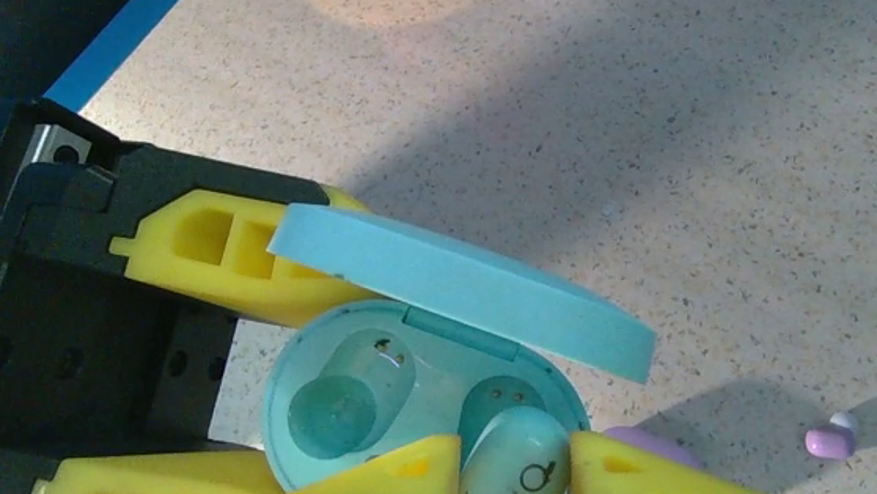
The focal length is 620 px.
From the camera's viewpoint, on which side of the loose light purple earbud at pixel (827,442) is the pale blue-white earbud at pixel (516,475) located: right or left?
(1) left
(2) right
1
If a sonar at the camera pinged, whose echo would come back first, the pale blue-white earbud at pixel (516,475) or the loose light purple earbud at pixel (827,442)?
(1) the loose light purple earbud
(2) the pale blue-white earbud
2
